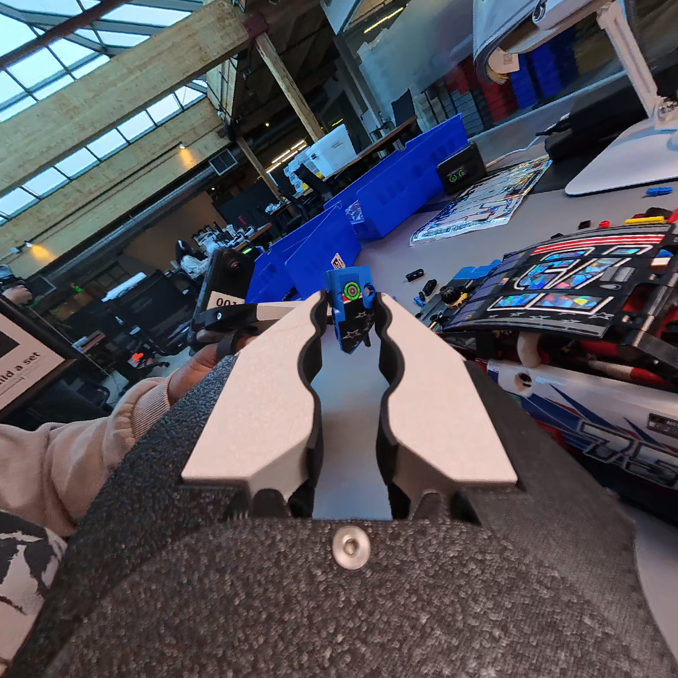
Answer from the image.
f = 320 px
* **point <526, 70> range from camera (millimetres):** 3608
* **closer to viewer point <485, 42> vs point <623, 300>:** point <623, 300>
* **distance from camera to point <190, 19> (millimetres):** 4223
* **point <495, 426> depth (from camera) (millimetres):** 73
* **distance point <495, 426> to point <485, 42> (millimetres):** 435
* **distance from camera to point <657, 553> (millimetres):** 112
